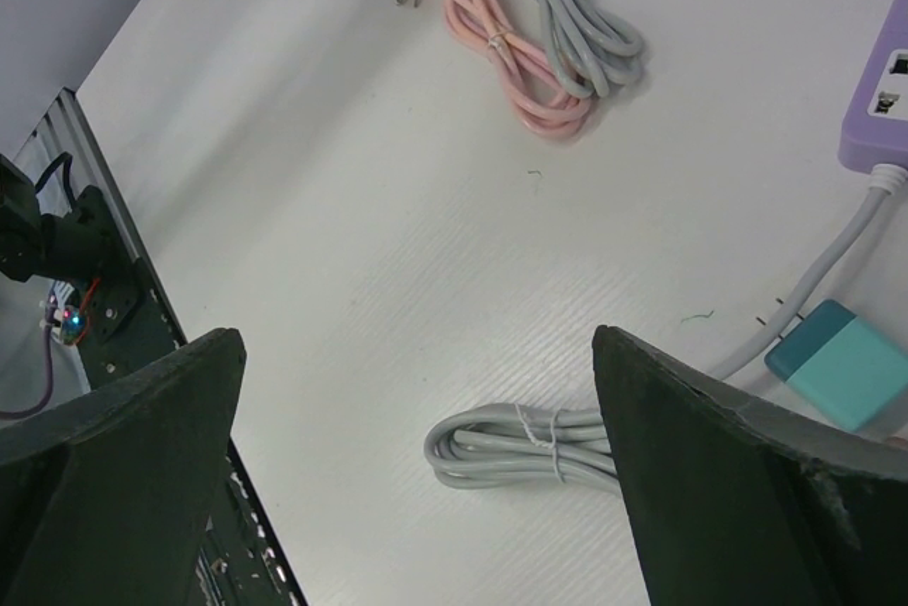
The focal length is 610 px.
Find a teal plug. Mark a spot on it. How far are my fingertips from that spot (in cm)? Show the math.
Where the fingertips would meet: at (414, 338), depth ~ 15.0 cm
Teal plug: at (840, 365), depth ~ 26.1 cm
Forward = object depth - fingertip depth = 26.1 - 15.0 = 11.1 cm
Right of the fingertips ~ 18.3 cm
Down from the fingertips ~ 2.5 cm
Straight-line distance = sqrt(forward**2 + right**2 + down**2) = sqrt(11.1**2 + 18.3**2 + 2.5**2) = 21.5 cm
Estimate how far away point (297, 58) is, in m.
0.559
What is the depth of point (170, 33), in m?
0.695
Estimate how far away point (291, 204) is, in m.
0.512
